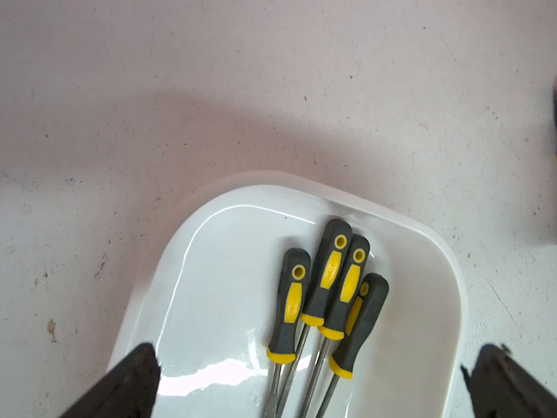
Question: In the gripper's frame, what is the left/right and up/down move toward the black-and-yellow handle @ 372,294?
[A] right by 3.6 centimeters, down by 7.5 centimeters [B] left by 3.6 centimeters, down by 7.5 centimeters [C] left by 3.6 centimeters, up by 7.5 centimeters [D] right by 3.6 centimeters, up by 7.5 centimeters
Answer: A

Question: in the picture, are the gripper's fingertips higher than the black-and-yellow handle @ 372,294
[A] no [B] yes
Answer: A

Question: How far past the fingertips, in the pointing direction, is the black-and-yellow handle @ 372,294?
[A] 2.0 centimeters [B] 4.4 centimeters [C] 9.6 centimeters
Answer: C

